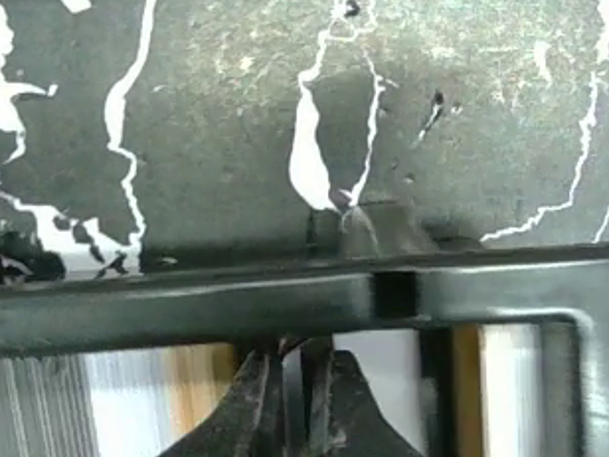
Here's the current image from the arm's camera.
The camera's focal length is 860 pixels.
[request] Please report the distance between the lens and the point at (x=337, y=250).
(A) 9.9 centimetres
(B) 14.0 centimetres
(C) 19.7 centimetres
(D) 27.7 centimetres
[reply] (C)
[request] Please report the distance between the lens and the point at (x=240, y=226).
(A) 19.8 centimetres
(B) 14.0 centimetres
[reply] (A)
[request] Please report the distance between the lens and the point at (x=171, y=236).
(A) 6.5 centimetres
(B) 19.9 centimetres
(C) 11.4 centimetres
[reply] (B)
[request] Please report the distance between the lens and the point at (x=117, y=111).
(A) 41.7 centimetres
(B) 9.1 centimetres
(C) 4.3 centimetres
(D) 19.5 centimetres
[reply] (D)
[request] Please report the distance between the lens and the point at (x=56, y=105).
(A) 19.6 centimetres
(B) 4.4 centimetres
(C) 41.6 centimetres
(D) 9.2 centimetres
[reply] (A)
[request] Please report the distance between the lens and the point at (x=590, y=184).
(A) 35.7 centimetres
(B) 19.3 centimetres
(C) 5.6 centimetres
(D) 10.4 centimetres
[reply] (B)
